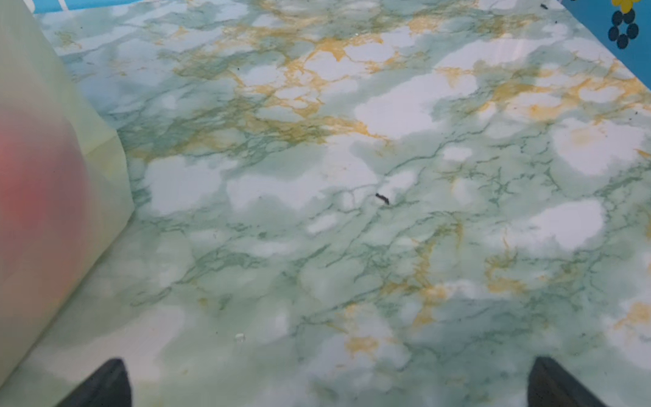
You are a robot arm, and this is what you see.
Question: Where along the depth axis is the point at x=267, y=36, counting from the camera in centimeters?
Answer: Roughly 32.2 centimetres

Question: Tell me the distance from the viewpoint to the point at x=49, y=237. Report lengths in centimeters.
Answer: Roughly 16.4 centimetres

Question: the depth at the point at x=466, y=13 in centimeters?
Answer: Roughly 32.7 centimetres

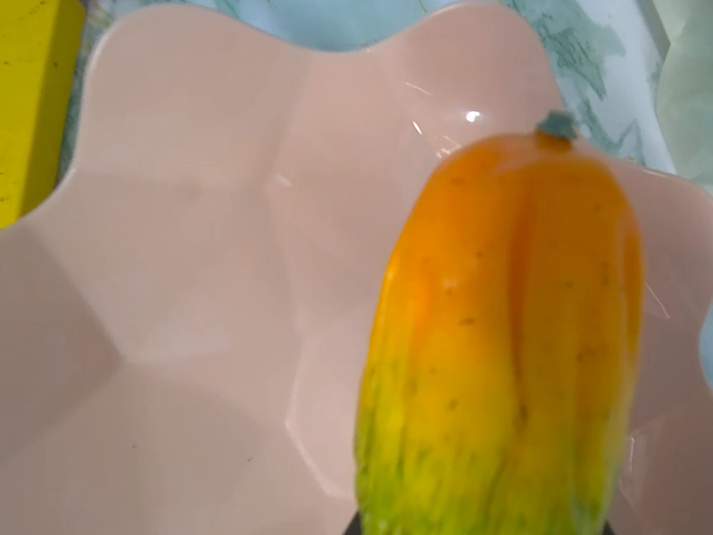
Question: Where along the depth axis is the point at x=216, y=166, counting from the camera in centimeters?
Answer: Roughly 15.4 centimetres

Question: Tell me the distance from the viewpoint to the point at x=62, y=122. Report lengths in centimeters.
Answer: Roughly 19.1 centimetres

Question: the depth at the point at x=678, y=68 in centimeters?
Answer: Roughly 17.8 centimetres

